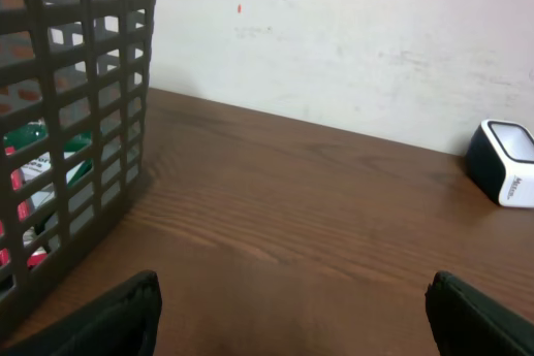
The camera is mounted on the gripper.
Q: Report the distance the basket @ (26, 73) lies ahead of the fingertips along the gripper's heading. A rough figure will do.
A: The basket is 10 cm ahead.
Q: To get the tool pointing straight at the basket, which way do I go and by how much? A rough figure will do.
A: 13 cm to the left and 4 cm up, roughly.
